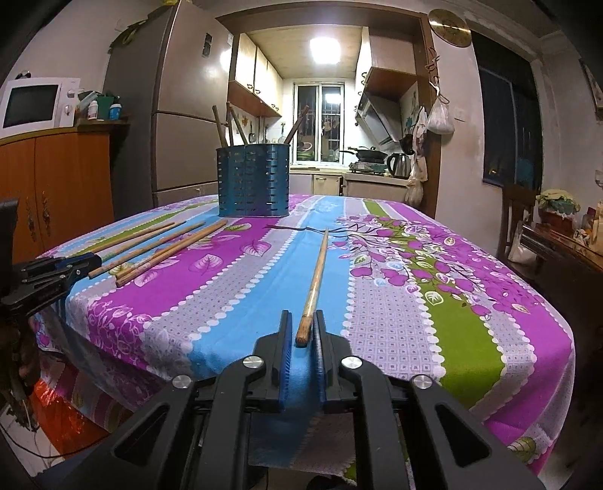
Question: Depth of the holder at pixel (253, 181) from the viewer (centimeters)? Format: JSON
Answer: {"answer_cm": 40.9}

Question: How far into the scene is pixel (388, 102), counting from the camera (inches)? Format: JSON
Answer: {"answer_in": 70.3}

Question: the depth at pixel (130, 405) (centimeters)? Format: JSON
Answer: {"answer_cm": 13.7}

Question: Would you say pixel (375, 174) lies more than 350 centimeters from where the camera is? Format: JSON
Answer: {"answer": false}

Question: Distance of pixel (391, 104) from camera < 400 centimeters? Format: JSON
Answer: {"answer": true}

